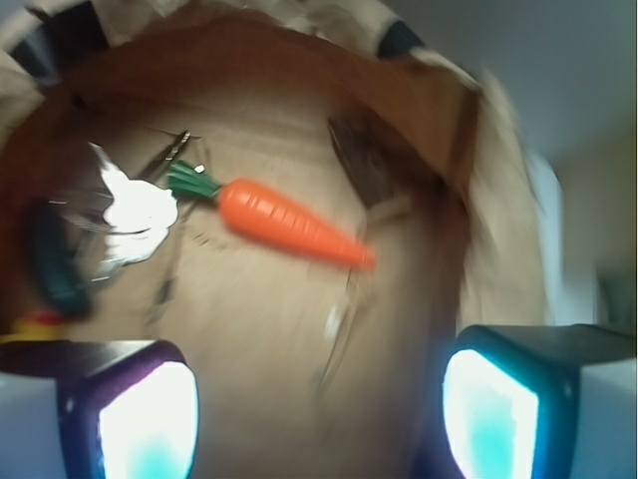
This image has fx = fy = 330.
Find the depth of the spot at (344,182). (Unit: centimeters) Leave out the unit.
21.7
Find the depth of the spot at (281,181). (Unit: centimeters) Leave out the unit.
21.3
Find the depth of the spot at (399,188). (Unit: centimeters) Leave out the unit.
21.0
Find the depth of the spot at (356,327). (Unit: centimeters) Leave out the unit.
19.4
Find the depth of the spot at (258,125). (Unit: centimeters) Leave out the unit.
21.8
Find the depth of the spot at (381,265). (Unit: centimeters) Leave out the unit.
20.3
